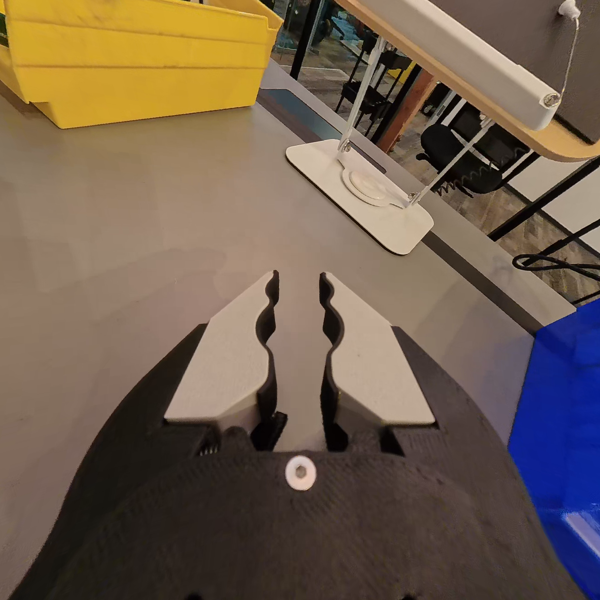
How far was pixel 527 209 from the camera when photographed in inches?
58.88

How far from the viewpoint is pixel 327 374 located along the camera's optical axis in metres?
0.075

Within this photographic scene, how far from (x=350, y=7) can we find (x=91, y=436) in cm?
41.0

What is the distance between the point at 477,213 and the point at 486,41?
3015 millimetres

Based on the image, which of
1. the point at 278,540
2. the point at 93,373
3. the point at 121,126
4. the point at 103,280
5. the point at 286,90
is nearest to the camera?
the point at 278,540

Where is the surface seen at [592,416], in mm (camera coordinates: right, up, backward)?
(218, -87, -188)

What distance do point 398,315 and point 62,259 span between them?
290 mm

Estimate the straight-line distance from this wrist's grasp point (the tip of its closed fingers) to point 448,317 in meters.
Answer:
0.234

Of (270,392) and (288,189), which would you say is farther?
(288,189)

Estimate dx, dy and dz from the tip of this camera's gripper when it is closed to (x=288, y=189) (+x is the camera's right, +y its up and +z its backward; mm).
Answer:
(-14, 125, -165)

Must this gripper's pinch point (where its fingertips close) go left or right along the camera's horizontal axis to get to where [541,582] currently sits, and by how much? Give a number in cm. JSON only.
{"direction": "right", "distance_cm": 3.8}

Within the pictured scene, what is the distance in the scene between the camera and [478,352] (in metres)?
0.288

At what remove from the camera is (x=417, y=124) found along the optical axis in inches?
139.44

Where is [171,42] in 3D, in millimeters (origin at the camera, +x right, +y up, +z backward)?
(-123, 247, -242)

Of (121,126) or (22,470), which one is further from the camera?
(121,126)

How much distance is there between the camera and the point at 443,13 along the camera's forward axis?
0.215m

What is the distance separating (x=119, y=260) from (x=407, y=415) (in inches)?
8.37

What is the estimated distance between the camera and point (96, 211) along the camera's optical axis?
0.665 ft

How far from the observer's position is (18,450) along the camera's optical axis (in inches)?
4.77

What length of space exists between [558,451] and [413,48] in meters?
0.365

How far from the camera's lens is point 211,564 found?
39 mm

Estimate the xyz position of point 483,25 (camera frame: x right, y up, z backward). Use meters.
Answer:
(0.166, 0.247, -0.227)

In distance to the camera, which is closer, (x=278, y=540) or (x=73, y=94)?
(x=278, y=540)

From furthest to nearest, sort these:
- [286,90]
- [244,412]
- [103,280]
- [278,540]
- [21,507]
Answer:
[286,90] > [103,280] > [21,507] > [244,412] > [278,540]

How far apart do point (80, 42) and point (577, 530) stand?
0.481 meters

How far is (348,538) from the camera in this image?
42 mm

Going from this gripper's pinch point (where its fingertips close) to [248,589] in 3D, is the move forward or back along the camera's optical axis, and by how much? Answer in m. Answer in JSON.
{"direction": "back", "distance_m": 0.116}
